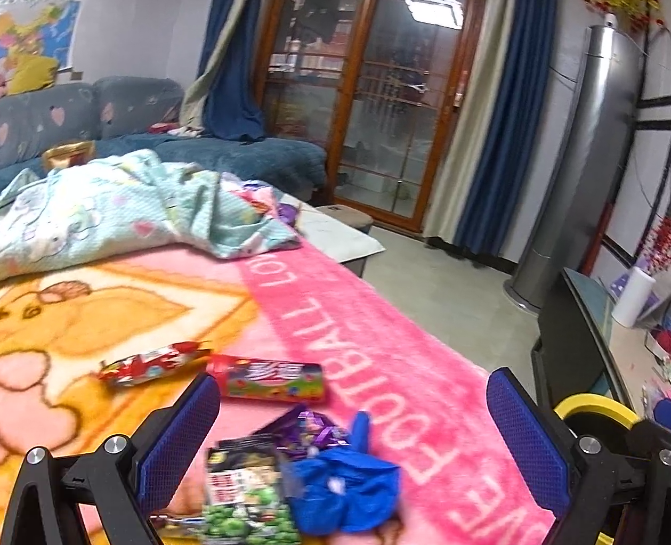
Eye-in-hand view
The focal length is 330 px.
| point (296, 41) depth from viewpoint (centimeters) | 226 |
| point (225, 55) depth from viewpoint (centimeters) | 204 |
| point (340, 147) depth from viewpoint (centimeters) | 243 |
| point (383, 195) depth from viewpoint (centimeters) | 252 |
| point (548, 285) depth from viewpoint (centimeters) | 162 |
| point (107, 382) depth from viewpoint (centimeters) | 21 |
